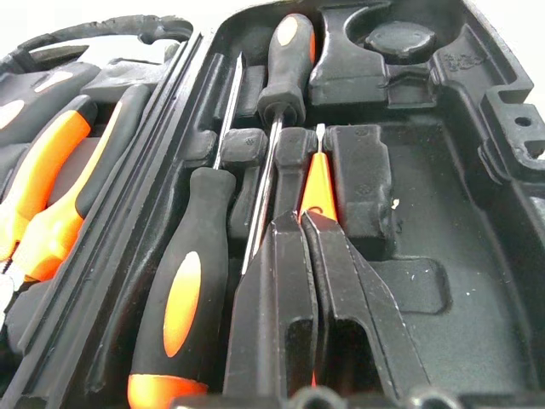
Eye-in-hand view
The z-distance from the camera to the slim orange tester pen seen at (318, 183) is 12 centimeters.
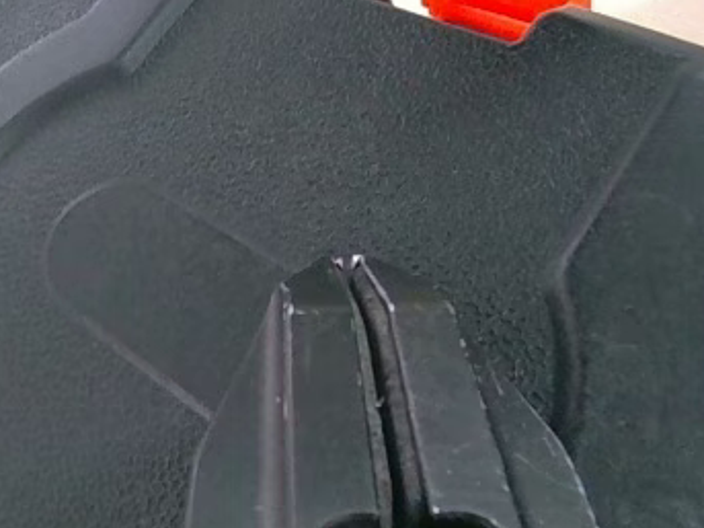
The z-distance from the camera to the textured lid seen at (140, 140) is 13 centimeters.
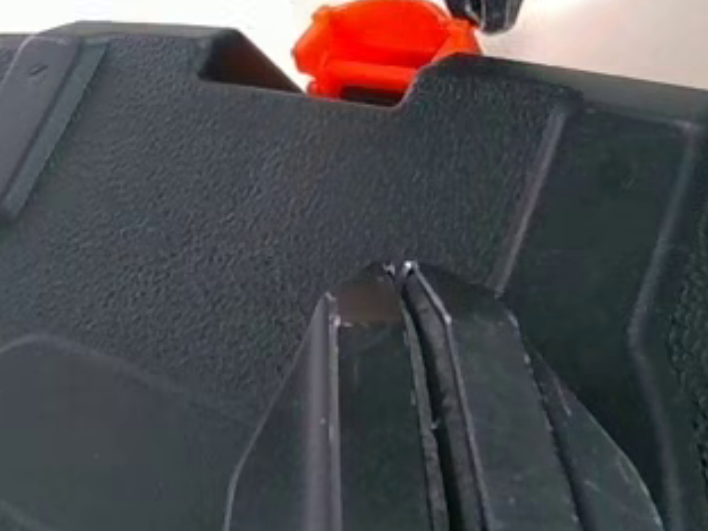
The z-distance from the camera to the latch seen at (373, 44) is 13 centimeters.
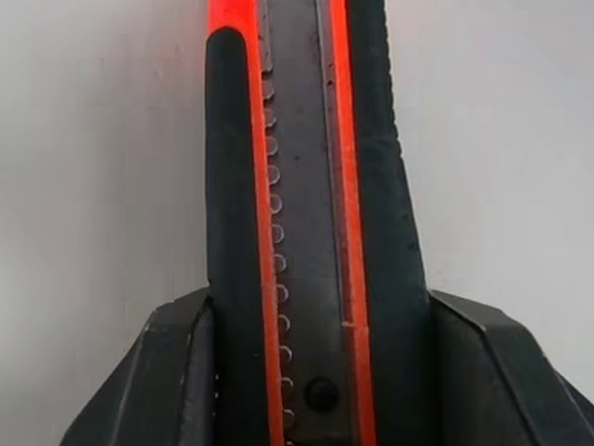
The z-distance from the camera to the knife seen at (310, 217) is 10 centimeters.
